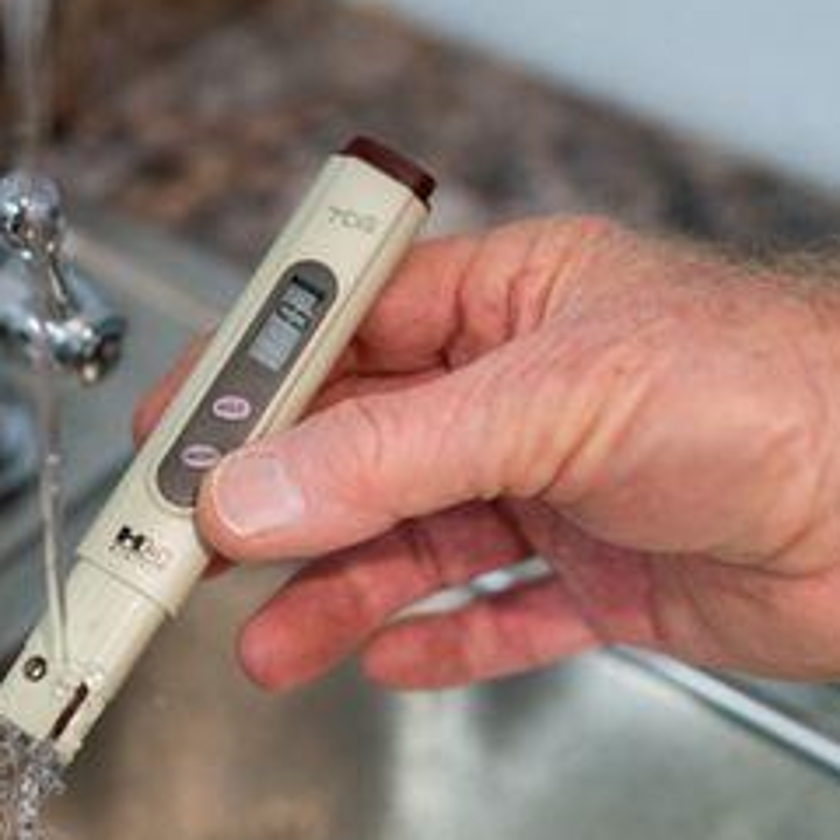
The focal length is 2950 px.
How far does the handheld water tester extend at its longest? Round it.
15 centimeters.
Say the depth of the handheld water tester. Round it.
66 centimeters from the camera.
